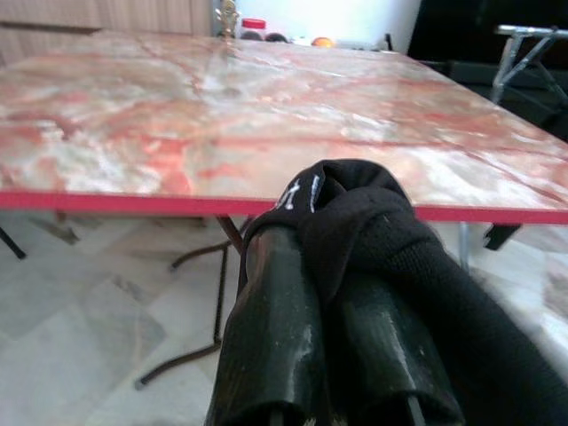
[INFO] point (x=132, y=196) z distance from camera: 31.5 centimetres
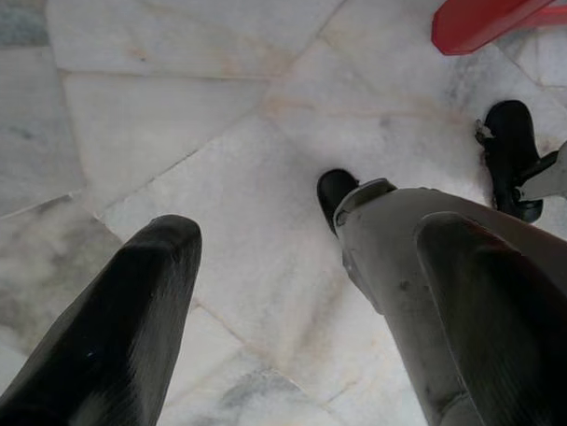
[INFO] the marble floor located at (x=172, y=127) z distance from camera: 60.3 centimetres
